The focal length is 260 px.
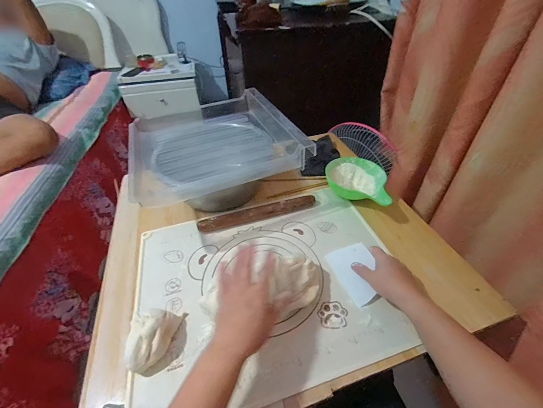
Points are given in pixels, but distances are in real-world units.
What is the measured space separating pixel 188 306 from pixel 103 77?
1709mm

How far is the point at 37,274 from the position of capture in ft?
2.573

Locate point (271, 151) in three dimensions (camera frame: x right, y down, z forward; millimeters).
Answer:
(2, -129, 648)

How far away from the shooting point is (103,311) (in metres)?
0.482

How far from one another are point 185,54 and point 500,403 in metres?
2.197

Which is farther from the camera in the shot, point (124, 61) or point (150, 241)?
point (124, 61)

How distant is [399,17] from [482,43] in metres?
0.373

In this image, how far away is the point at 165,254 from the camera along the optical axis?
22.60 inches

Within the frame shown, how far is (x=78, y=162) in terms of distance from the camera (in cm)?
112.2

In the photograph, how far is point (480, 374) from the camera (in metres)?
0.326

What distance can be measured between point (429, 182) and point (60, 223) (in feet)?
3.946

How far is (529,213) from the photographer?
0.644 meters

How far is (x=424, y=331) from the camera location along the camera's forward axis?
14.81 inches

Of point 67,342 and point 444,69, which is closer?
point 444,69

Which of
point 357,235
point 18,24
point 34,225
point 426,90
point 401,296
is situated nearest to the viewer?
point 401,296

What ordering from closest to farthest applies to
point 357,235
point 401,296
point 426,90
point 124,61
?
point 401,296 < point 357,235 < point 426,90 < point 124,61

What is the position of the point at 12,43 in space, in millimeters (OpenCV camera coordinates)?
(-1246, -770, 1305)

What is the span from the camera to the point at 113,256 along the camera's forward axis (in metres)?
0.584

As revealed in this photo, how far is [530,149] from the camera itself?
0.509m

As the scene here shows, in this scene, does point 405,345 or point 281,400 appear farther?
point 405,345

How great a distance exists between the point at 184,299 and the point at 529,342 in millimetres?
636

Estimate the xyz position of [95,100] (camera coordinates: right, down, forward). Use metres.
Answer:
(-0.923, -0.544, 1.413)

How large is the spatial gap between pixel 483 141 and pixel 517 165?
89mm
